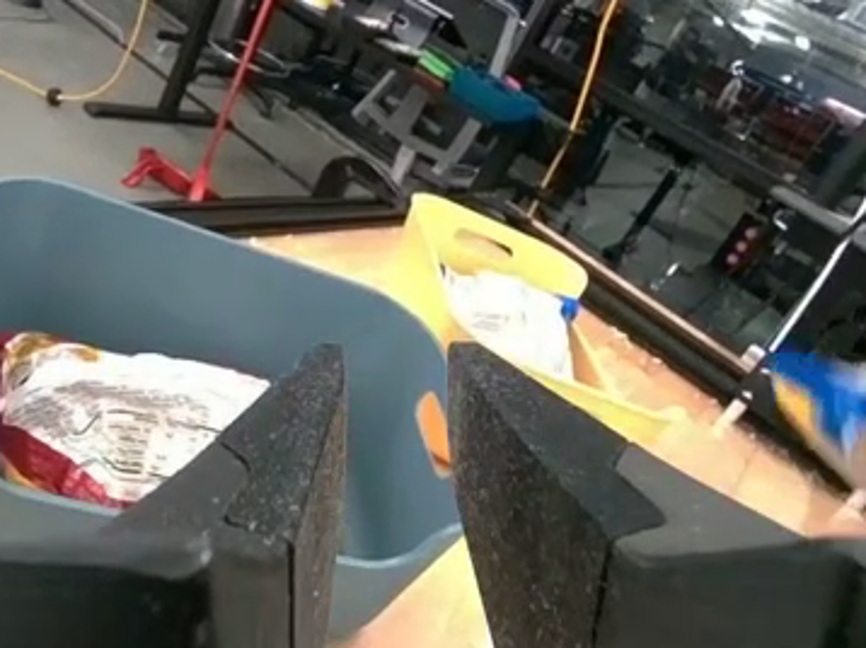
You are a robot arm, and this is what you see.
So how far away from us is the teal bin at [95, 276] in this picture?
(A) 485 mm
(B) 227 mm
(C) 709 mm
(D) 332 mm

(D) 332 mm

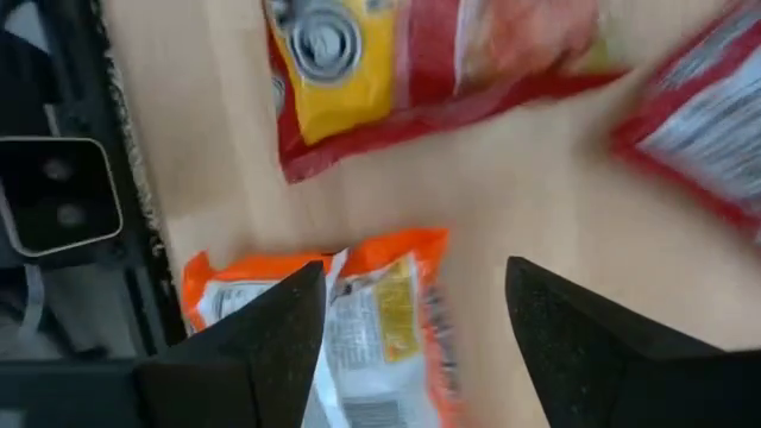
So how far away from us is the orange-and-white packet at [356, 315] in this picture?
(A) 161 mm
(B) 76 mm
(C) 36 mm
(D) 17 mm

(A) 161 mm

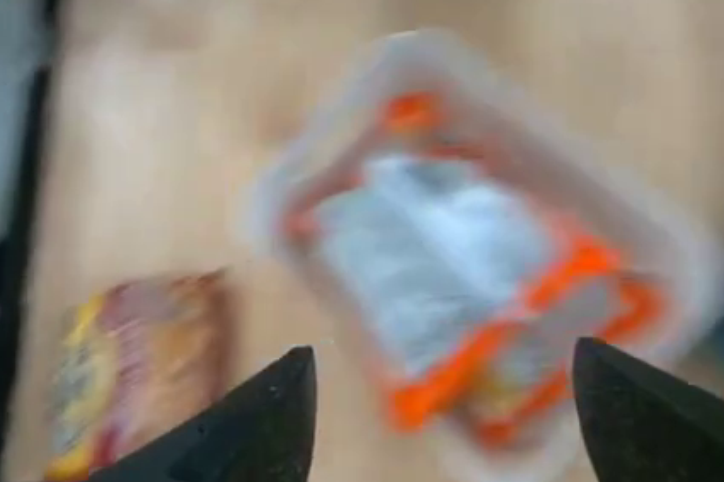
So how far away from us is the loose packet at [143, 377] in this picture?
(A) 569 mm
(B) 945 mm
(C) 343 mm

(C) 343 mm

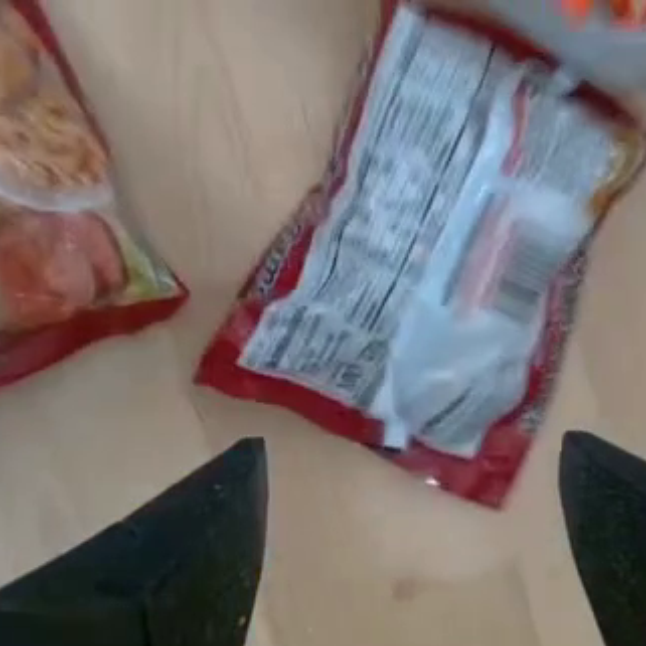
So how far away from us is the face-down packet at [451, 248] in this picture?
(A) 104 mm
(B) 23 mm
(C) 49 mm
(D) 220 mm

(D) 220 mm

